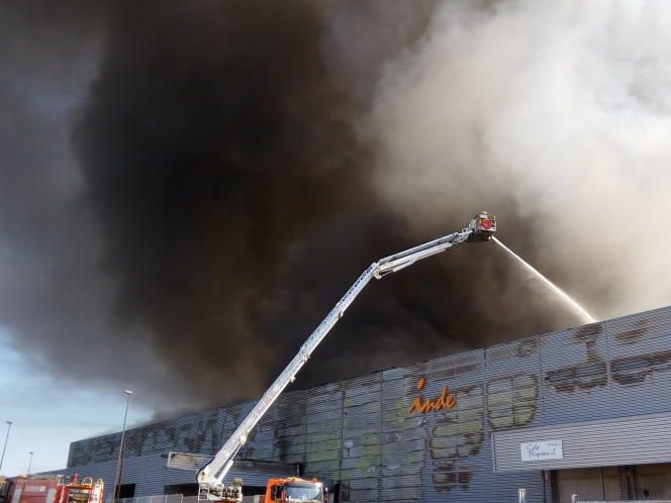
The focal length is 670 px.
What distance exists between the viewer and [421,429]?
1366 inches

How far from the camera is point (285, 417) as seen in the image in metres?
45.6

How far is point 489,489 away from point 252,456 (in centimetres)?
2210

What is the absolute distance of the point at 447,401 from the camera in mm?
33742

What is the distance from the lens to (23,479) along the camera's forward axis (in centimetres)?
3409

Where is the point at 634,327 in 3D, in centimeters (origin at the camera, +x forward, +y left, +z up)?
(2675, -1234, -317)

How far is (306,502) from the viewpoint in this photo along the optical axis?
25259 millimetres

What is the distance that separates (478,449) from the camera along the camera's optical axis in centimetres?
3130

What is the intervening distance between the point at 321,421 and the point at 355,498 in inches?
225

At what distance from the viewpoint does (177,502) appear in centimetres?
4051

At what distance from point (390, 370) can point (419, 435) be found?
176 inches

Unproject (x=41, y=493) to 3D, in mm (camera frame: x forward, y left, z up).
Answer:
(32238, 13602, -11278)

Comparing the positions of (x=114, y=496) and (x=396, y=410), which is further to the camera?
(x=114, y=496)

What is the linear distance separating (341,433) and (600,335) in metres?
18.0

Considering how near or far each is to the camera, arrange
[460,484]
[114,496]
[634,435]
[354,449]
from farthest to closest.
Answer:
[114,496]
[354,449]
[460,484]
[634,435]

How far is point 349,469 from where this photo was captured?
3882 centimetres

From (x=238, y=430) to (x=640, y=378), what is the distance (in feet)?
56.7

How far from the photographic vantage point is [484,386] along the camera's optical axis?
1265 inches

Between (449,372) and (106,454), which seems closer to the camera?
(449,372)

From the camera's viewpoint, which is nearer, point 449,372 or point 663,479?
point 663,479

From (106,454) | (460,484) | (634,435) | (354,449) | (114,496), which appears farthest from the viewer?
(106,454)

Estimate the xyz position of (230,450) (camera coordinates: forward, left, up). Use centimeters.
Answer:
(2983, 455, -879)

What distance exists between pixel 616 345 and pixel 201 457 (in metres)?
29.7
